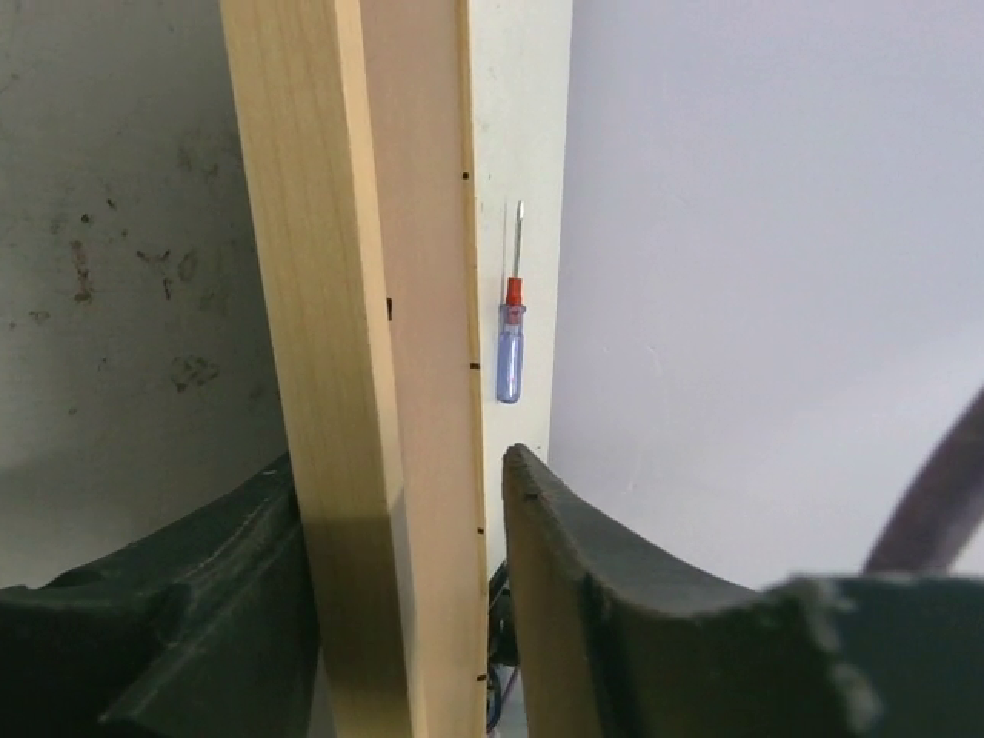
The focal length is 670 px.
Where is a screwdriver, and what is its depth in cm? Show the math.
Pixel: (511, 311)
Edge pixels: (508, 403), (515, 211)
Size in the image = √((515 − 508)² + (403 − 211)²) = 192 px
Actual size ≈ 16.4 cm
Depth = focal length × actual size / size in the image = 670 × 16.4 / 192 = 57.2 cm
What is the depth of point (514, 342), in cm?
54.9
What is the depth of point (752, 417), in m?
0.788
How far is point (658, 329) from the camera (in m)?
0.812
